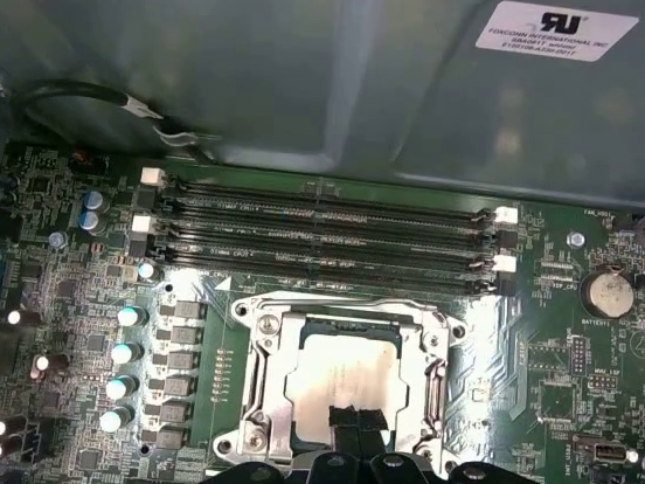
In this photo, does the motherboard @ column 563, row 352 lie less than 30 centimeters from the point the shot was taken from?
Yes.

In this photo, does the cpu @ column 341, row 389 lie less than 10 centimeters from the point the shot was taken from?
No.

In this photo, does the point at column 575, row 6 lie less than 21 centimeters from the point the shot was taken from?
Yes.

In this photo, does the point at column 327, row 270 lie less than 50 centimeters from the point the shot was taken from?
Yes.

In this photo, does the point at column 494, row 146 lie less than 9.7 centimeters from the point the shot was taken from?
No.

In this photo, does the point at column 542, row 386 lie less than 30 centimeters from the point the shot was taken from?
Yes.

